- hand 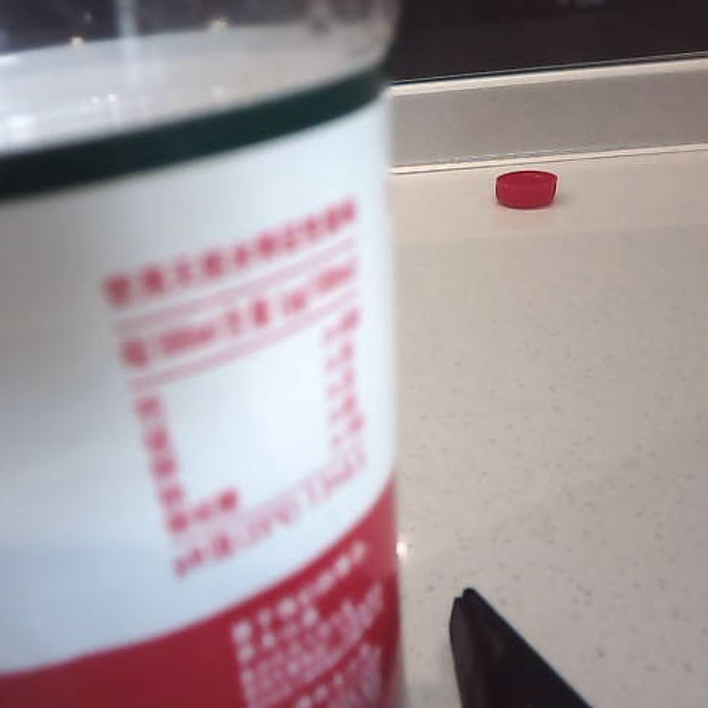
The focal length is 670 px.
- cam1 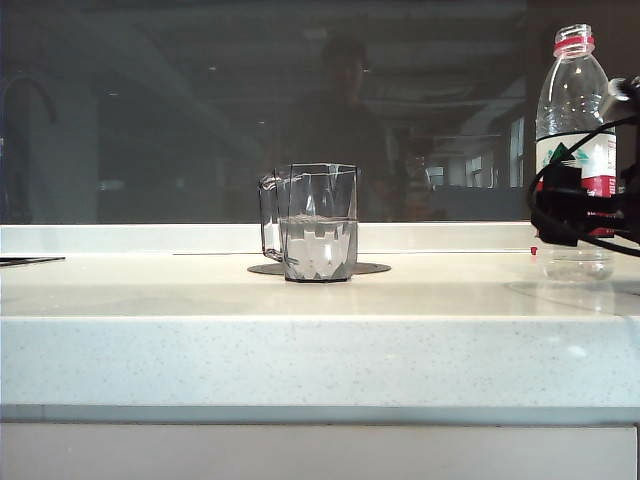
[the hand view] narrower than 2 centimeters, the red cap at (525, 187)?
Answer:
nope
